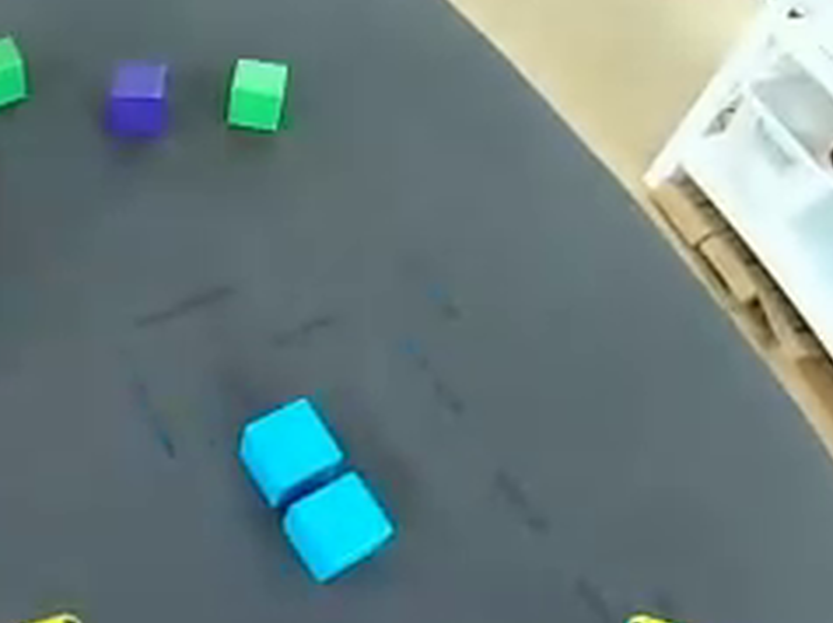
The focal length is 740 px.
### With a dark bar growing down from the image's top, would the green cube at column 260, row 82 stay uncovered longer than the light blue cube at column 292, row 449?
no

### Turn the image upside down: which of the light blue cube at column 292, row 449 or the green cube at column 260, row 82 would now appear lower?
the green cube

